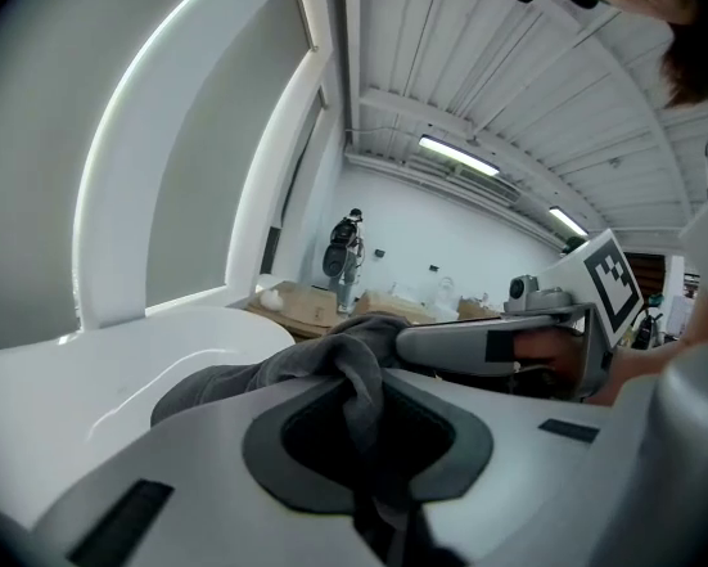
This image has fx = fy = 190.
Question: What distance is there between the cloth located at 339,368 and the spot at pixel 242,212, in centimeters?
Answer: 147.9 centimeters

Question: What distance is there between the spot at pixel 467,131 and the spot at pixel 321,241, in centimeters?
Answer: 263.9 centimeters

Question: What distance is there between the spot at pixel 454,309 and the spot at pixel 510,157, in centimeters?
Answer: 278.5 centimeters

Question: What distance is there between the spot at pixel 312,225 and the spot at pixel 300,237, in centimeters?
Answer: 44.8 centimeters

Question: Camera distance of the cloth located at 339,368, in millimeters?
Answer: 98 millimeters

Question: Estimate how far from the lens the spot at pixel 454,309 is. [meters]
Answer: 3.564 meters

